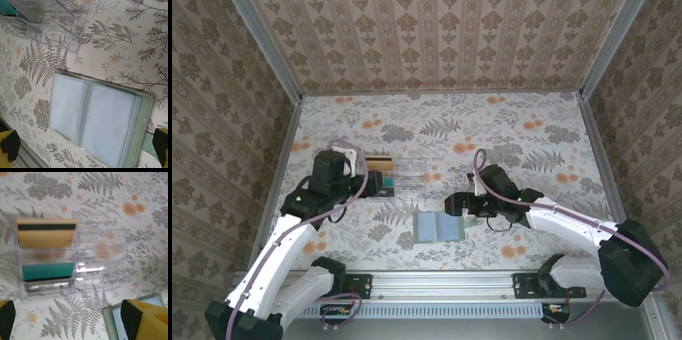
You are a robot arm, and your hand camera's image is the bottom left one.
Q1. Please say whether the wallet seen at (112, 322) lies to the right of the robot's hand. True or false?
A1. true

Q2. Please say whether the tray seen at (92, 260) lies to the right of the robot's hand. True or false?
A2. true

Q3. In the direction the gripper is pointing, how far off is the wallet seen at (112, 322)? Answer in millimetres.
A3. approximately 122 millimetres

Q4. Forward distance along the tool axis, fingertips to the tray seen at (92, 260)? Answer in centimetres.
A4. approximately 21.3 centimetres

